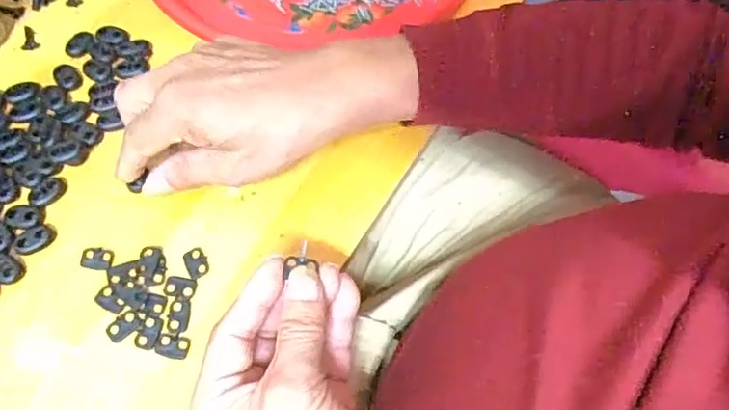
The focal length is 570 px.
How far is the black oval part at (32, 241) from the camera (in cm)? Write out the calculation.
Endpoints: (13, 249), (54, 229)
Real span ≈ 2.7 cm
Apparent span = √((54 - 13)² + (249 - 229)²) = 46 px
Distance from the camera = focal length · real span / apparent span = 570 · 2.7 / 46 = 33.5 cm
